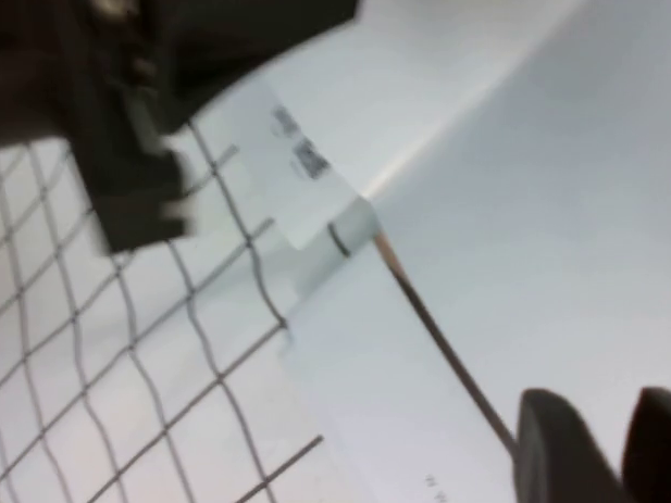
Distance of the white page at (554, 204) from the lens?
About 7.3 in from the camera.
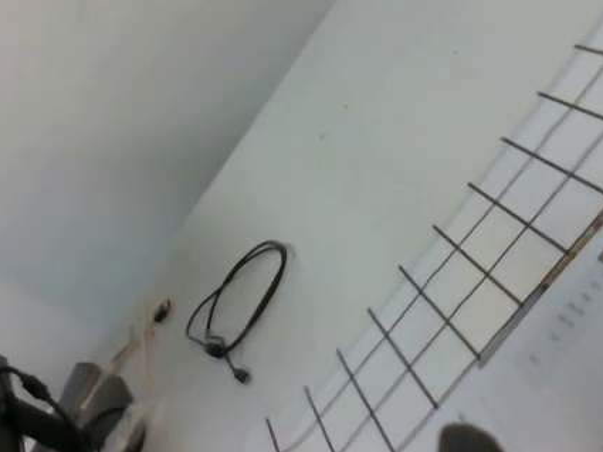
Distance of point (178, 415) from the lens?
About 33.7 in from the camera.
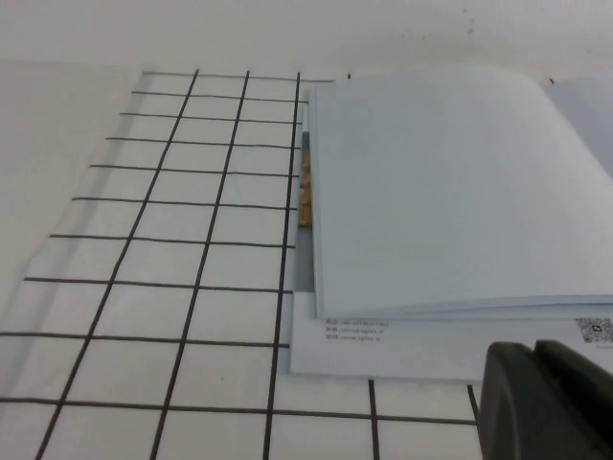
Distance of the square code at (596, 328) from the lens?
About 13.1 in from the camera.
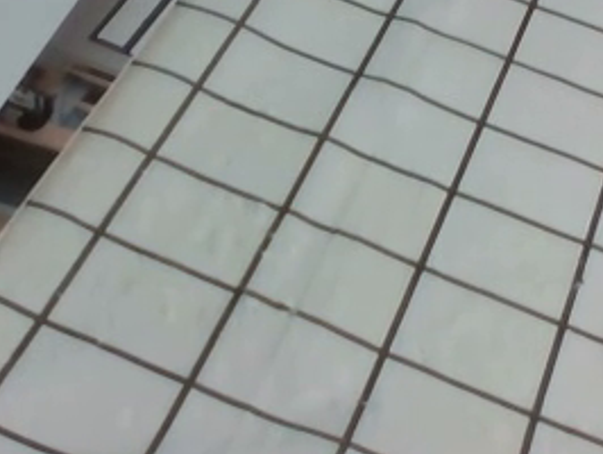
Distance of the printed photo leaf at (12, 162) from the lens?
About 16.3 in from the camera.
